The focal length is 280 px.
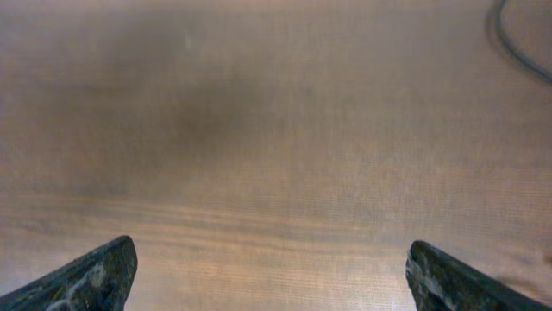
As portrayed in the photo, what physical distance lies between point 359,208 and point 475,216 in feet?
0.35

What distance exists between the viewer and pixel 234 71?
0.32m

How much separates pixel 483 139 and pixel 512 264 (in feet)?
0.38

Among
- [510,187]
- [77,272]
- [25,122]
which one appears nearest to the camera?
[77,272]

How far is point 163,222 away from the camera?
0.27 m

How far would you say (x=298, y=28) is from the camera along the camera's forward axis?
332 mm

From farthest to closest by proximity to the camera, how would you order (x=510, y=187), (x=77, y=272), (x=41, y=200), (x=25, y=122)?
(x=25, y=122)
(x=41, y=200)
(x=510, y=187)
(x=77, y=272)

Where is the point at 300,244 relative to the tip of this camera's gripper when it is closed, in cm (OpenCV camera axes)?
(2.5, 4.8, 16.4)

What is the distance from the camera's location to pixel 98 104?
12.45 inches

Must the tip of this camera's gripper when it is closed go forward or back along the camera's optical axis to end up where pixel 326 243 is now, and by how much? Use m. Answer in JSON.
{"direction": "forward", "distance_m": 0.163}

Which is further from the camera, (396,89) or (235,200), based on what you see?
(396,89)

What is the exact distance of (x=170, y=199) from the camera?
0.914 feet

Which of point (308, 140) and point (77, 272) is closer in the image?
point (77, 272)

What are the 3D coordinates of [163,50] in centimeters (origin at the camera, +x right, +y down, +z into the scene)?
(-13.2, -12.4, 33.3)

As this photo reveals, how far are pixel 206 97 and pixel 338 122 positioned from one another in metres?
0.15

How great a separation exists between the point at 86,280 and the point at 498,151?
34.0 centimetres

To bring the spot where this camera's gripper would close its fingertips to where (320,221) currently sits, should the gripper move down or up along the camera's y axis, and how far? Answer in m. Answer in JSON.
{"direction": "down", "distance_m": 0.029}

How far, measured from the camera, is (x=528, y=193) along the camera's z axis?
0.856ft

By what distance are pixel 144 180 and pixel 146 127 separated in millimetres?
60

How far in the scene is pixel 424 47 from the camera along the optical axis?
315mm

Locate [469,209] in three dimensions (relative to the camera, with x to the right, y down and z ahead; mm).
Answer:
(183, 52, 260)

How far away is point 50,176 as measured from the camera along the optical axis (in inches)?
11.53

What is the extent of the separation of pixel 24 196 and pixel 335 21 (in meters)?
0.39

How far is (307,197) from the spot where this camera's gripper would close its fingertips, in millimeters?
180

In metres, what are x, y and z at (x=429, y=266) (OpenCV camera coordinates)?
(0.046, 0.033, 0.083)

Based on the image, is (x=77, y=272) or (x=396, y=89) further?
(x=396, y=89)

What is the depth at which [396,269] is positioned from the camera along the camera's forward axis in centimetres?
24.8
